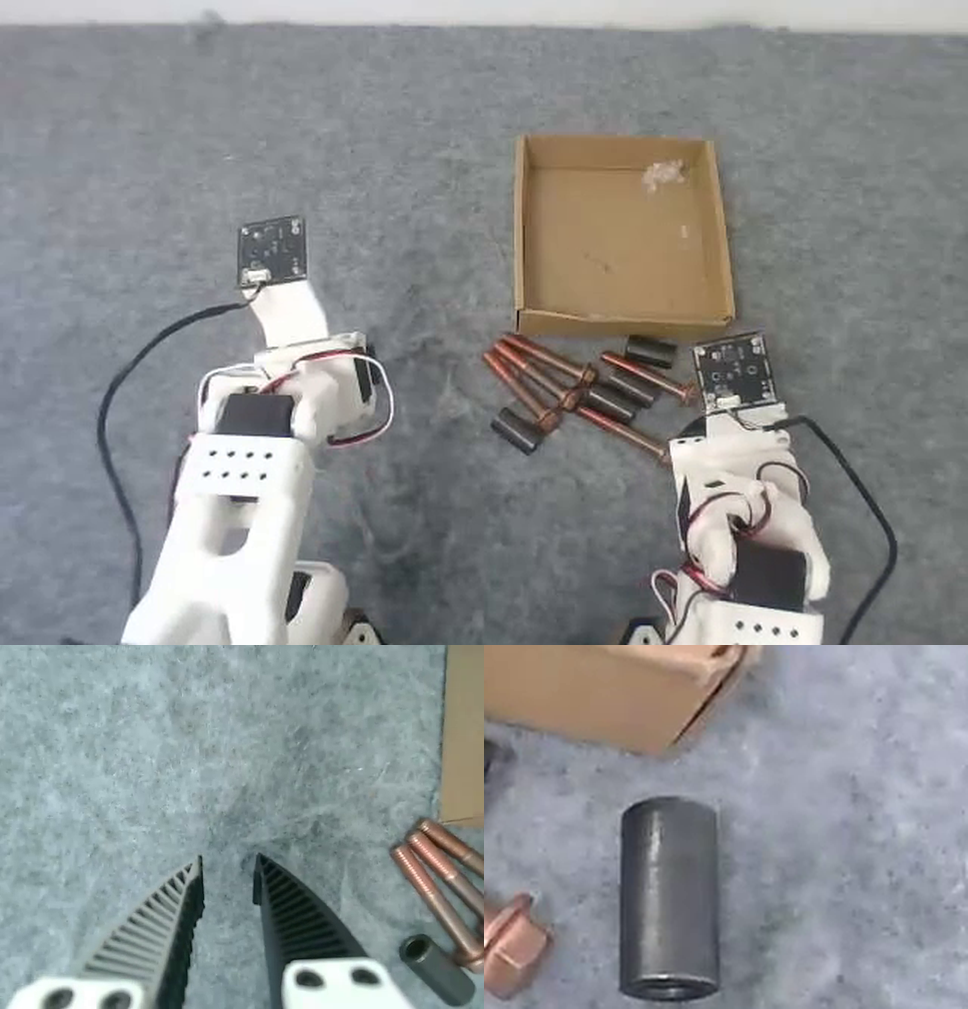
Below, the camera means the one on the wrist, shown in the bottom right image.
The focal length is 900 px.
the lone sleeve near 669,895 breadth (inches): 0.7
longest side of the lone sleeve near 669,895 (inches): 1.5
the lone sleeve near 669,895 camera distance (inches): 6.3
